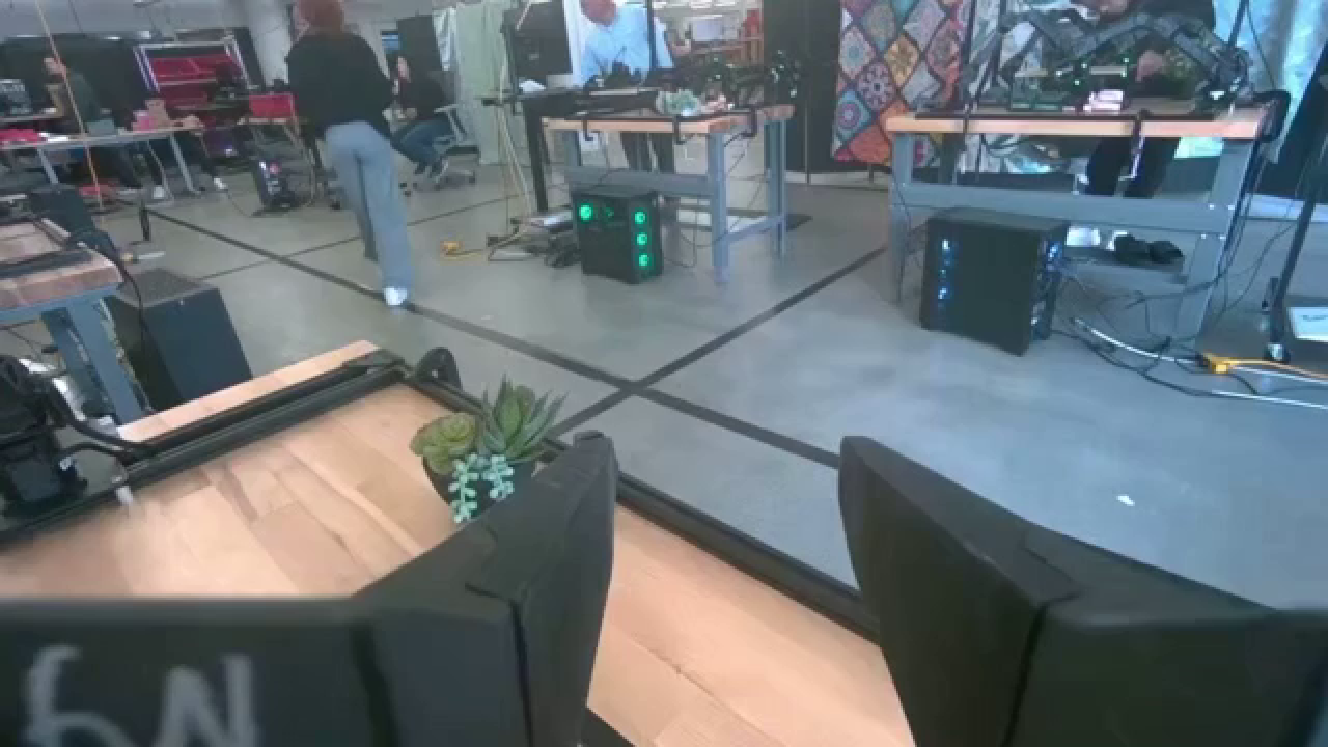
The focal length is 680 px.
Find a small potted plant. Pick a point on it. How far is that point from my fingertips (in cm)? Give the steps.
Where the fingertips would meet: at (728, 486), depth ≈ 10.9 cm
Small potted plant: at (482, 453), depth ≈ 57.5 cm
Forward = object depth − fingertip depth = 57.5 − 10.9 = 46.6 cm
Right of the fingertips ≈ -16.4 cm
Down from the fingertips ≈ 5.1 cm
Straight-line distance = √(forward² + right² + down²) = √(46.6² + (-16.4)² + 5.1²) = 49.7 cm
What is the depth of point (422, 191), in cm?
598.4
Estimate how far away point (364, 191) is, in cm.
347.7
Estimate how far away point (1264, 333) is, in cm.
248.6
